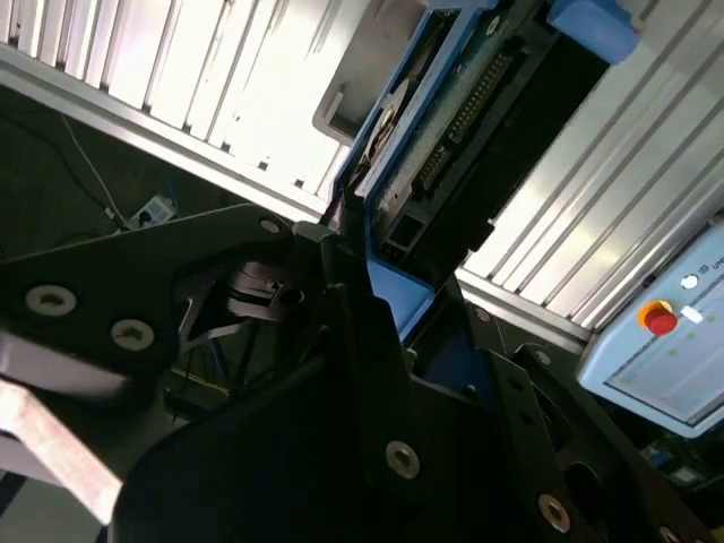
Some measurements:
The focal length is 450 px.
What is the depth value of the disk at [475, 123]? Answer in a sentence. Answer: The disk at [475, 123] sits 10.1 centimetres from the camera.
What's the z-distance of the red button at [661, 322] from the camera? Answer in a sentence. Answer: Looking through the camera, the red button at [661, 322] is about 48.7 centimetres away.
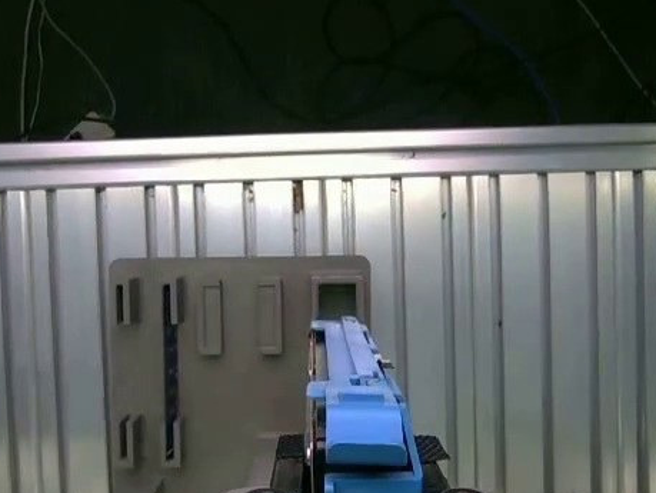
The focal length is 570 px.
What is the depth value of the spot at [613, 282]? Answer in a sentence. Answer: The spot at [613, 282] sits 46.8 centimetres from the camera.
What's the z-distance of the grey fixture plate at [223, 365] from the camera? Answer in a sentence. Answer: Looking through the camera, the grey fixture plate at [223, 365] is about 45.2 centimetres away.
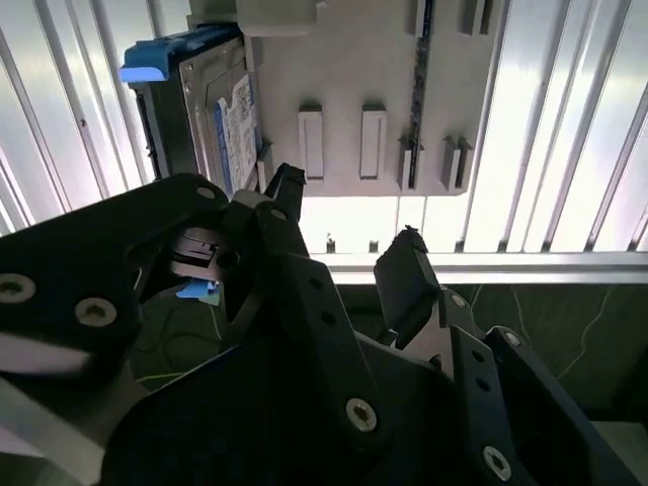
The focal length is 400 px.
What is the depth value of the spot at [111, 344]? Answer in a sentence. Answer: The spot at [111, 344] sits 5.9 centimetres from the camera.
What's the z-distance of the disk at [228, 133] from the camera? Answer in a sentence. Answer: Looking through the camera, the disk at [228, 133] is about 21.6 centimetres away.
